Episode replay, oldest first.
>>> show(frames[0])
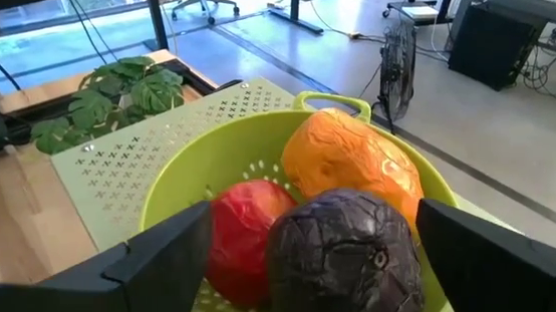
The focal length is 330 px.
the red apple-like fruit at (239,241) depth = 147 millimeters
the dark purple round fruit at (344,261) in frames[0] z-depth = 100 millimeters
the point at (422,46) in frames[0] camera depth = 2929 millimeters
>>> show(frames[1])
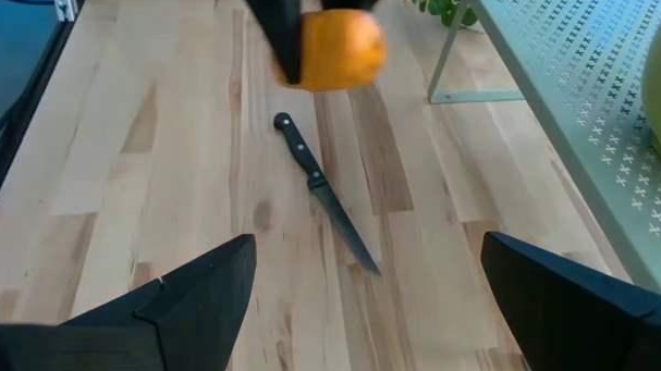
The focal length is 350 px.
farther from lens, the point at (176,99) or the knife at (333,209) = the point at (176,99)
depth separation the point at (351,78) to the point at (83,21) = 292 millimeters
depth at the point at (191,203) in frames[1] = 351 millimeters
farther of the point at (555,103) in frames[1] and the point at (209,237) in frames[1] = the point at (209,237) in frames[1]
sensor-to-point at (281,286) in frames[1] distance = 310 millimeters
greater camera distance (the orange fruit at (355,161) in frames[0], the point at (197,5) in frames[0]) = the point at (197,5) in frames[0]
